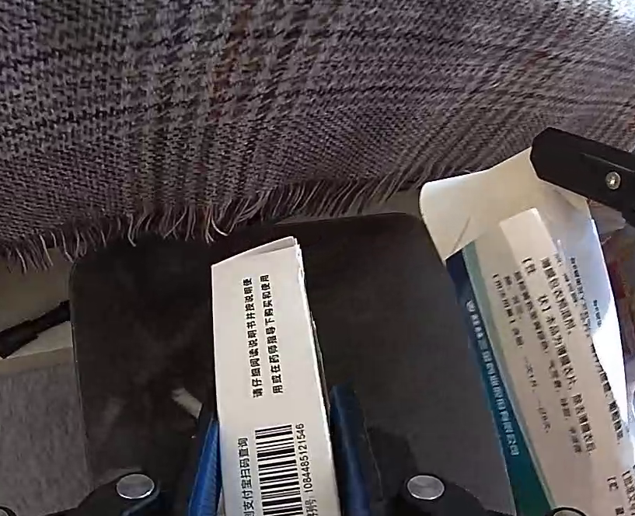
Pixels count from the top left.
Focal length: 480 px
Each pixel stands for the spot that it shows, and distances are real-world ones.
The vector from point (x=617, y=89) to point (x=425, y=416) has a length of 19.3 cm.
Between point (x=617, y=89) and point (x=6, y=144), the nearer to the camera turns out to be point (x=6, y=144).
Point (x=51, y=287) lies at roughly 35.3 cm from the camera.
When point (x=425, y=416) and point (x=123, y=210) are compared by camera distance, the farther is point (x=425, y=416).
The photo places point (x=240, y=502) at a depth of 8.7 cm.
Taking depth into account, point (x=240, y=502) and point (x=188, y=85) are 11.2 cm apart.
